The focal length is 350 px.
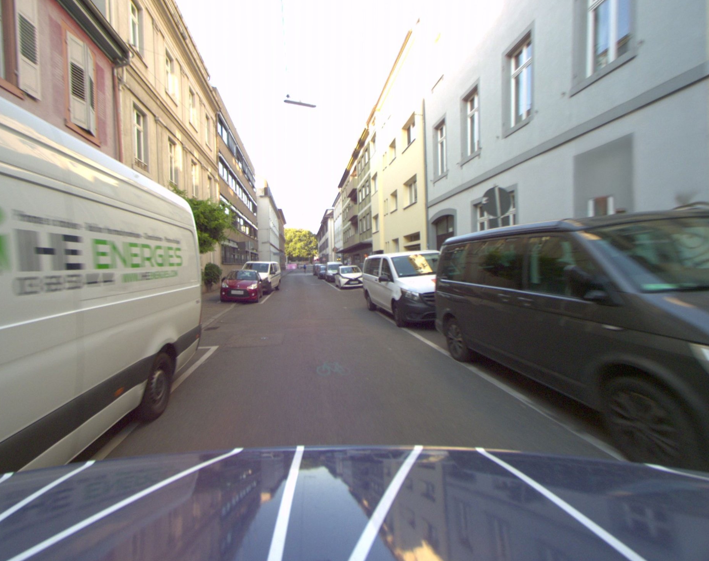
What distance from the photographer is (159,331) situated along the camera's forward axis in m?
3.38

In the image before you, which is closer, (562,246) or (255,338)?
(562,246)

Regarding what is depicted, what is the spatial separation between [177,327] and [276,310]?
366 inches

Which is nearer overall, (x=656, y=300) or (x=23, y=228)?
(x=23, y=228)

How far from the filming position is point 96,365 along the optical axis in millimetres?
2300

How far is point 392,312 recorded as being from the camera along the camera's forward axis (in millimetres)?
9115

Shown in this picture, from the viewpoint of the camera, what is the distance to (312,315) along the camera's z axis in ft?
38.7

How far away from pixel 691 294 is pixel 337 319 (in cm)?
857

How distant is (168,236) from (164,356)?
4.48 feet

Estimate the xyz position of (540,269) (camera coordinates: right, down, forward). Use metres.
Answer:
(1.87, -0.12, 3.95)

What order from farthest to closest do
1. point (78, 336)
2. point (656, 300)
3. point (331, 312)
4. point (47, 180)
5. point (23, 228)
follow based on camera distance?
point (331, 312), point (656, 300), point (78, 336), point (47, 180), point (23, 228)

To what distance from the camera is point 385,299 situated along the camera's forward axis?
9.72 m

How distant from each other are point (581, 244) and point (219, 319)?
33.7ft

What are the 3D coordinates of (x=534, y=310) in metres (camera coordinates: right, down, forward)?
(1.73, 0.29, 3.76)

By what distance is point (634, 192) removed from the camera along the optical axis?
23.1 ft

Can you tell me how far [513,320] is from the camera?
4175mm

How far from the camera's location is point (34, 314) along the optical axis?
5.74 ft

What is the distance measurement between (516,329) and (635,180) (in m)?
4.92

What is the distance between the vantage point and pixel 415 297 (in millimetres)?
8288

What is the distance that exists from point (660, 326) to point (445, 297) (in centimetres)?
339

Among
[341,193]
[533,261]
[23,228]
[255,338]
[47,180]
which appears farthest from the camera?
[341,193]

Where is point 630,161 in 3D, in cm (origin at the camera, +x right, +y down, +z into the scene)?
(482, -213, 702)
